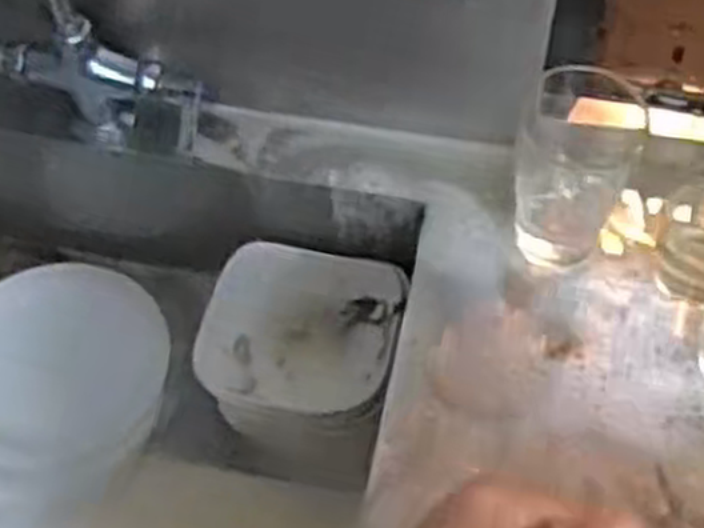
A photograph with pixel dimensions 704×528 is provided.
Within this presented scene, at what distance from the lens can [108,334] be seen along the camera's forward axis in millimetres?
975

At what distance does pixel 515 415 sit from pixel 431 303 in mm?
103

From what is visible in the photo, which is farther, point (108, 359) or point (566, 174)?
point (108, 359)

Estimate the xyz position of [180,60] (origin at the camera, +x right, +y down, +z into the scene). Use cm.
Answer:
(-13.2, -15.8, 82.9)

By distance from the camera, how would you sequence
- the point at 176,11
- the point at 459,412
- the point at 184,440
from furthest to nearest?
1. the point at 184,440
2. the point at 176,11
3. the point at 459,412

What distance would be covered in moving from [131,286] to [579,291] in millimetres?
436

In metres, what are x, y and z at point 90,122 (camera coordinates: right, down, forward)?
(-0.208, -0.114, 0.858)

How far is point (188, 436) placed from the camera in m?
0.902

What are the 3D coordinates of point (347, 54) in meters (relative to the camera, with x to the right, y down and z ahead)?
(-0.003, -0.159, 0.797)

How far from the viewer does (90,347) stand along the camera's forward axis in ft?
3.171

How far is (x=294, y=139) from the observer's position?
32.90 inches

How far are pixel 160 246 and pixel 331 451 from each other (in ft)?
1.030

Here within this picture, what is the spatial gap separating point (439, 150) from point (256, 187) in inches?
6.16

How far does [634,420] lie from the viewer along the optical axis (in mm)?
713

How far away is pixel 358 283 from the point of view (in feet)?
2.935

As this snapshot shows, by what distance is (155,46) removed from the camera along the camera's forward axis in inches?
32.44

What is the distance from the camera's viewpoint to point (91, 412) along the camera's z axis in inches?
37.23

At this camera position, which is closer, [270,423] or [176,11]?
[176,11]

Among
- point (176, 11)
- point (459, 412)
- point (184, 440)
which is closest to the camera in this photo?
point (459, 412)

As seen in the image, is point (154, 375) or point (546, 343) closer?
point (546, 343)

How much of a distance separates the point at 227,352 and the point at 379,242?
151 mm

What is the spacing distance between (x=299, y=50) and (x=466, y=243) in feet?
0.637

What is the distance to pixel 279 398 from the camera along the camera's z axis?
33.54 inches
